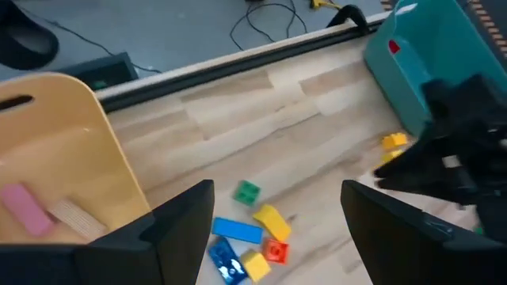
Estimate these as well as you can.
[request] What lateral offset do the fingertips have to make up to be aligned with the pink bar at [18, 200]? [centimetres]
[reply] left by 31.9
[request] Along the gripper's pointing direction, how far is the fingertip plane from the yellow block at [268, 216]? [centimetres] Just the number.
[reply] 24.3
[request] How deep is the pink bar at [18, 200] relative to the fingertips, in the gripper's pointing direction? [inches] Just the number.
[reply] 7.4
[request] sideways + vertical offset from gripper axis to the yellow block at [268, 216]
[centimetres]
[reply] right by 0.8 / down by 18.7
